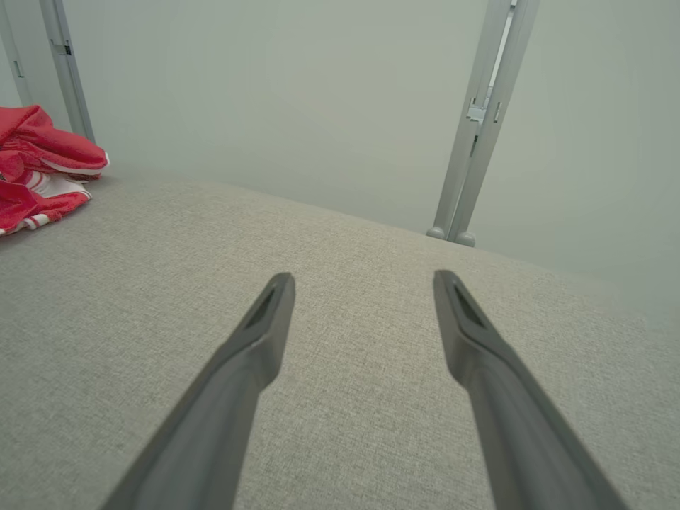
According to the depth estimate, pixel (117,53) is 83.8 cm from the camera.
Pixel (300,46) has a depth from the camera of 67.8 cm.
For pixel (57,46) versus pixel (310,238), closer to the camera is pixel (310,238).
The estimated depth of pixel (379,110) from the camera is 68.0 cm.
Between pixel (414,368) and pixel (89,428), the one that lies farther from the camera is pixel (414,368).
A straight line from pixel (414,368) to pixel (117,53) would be 101.1 cm long.
